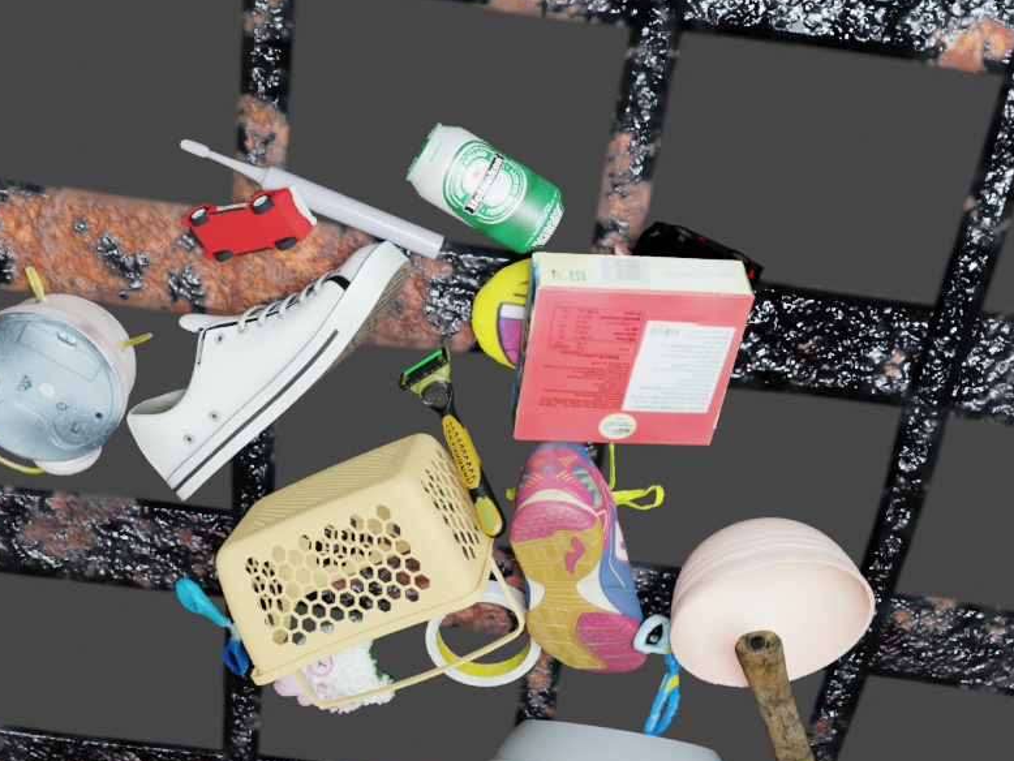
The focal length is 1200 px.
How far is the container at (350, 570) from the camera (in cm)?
88.5
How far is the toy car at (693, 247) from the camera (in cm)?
82.4
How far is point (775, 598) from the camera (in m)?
0.864
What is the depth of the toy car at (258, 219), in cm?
81.9
